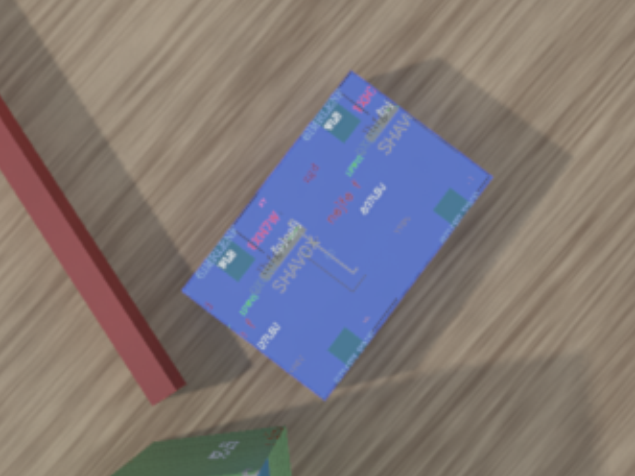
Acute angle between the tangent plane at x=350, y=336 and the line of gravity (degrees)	90
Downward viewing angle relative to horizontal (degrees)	86
